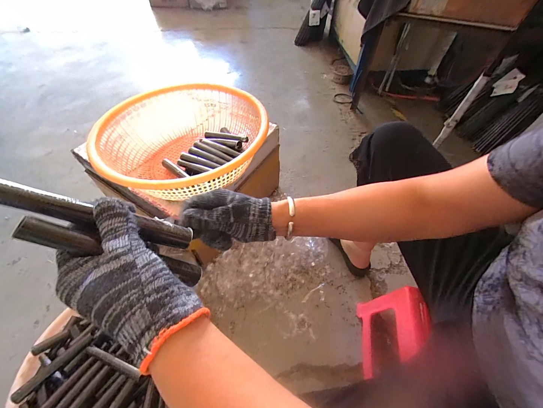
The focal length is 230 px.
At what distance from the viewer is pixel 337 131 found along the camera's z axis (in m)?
1.222

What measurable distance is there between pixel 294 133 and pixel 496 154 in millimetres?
965

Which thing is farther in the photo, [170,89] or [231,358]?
[170,89]

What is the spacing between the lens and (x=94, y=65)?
149.5 centimetres

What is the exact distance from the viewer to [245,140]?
626mm

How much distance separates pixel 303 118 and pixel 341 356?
1108 mm

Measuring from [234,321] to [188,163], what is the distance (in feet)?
1.466

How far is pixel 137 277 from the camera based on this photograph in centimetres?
16.6

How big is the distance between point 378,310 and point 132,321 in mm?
576

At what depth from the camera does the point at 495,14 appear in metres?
0.691

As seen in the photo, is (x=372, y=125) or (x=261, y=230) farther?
(x=372, y=125)

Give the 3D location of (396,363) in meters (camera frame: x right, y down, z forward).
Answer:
(0.328, 0.418, 0.615)

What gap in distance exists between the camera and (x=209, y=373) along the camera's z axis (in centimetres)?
16.1

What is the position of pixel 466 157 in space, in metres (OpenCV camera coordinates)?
(0.989, -0.236, 1.185)

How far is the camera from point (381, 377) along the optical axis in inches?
23.68

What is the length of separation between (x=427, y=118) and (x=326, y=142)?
67.0 cm

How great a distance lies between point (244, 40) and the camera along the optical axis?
1805 millimetres

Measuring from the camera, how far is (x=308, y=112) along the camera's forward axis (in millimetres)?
1339

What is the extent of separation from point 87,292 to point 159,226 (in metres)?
0.084

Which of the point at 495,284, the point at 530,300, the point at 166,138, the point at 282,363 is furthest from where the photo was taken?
the point at 166,138

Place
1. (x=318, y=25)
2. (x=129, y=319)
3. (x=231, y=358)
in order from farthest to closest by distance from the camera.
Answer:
(x=318, y=25), (x=231, y=358), (x=129, y=319)

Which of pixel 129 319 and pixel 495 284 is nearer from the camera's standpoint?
pixel 129 319

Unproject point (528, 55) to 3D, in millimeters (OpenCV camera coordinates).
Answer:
(1071, -617, 973)
